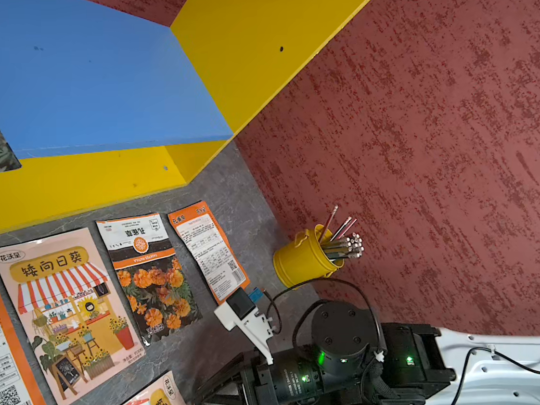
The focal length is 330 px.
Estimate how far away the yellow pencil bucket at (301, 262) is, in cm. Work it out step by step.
Physical size ≈ 8.5 cm
Edge pixels: (294, 239), (315, 277)
Size in pixels = √((315 − 294)² + (277 − 239)²) = 43 px
Distance = focal length × physical size / size in pixels = 330 × 8.5 / 43 = 65.2 cm
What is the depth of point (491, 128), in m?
0.594
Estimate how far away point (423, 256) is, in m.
0.699
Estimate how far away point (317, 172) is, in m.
0.793
